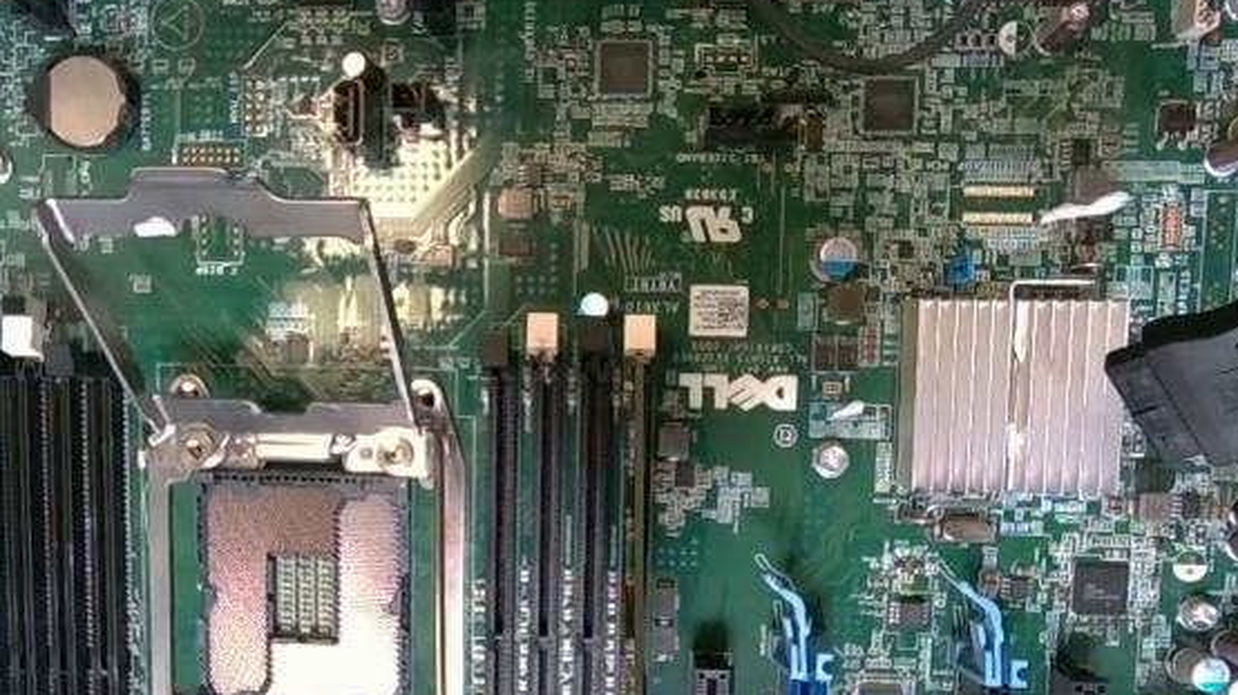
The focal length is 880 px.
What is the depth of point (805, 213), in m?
0.20
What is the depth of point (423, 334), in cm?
20.3
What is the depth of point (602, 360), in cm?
19.3
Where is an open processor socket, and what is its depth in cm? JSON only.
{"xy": [305, 568], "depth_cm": 20.8}
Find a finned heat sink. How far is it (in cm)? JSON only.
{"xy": [1017, 396], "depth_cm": 18.6}
